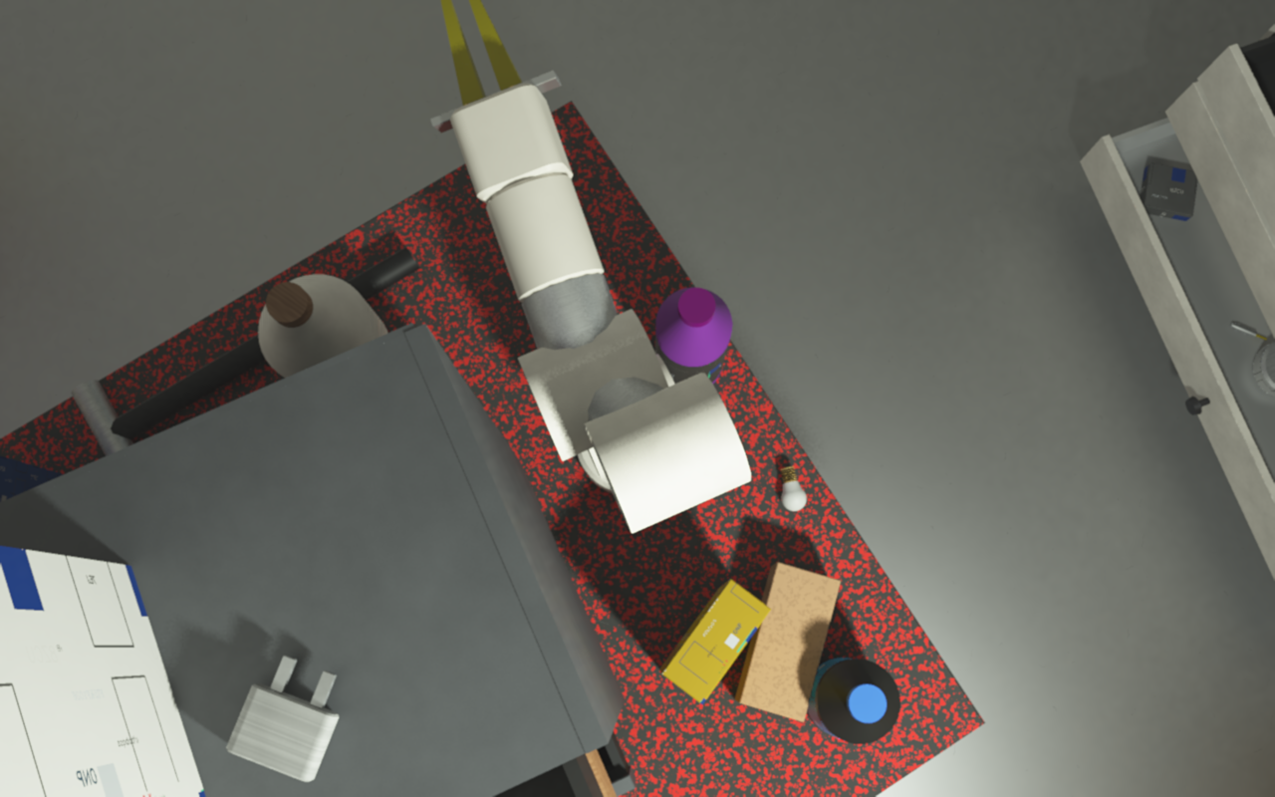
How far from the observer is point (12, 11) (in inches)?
83.84

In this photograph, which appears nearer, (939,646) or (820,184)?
(939,646)

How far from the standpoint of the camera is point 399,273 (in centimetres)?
121.8

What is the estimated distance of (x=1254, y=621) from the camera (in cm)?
192.4

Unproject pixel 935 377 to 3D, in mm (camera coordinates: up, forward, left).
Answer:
(34, 1999, -468)

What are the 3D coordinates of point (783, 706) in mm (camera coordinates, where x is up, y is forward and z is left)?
(-265, 1096, -126)

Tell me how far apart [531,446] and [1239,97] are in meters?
1.083

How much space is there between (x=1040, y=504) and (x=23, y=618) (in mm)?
1681

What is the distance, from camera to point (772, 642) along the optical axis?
1.106 meters

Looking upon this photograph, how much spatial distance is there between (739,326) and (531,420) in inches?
33.81

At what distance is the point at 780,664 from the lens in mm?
1103

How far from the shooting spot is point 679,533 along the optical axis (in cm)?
119.0

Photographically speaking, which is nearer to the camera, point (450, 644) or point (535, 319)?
point (450, 644)

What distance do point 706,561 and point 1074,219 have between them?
1.159 m

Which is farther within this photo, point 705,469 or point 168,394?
point 168,394

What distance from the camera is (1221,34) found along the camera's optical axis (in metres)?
2.106

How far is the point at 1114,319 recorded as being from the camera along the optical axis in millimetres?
2015

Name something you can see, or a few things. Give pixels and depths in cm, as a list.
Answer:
- charger (285, 725): 63.6 cm
- bulb (792, 490): 117.5 cm
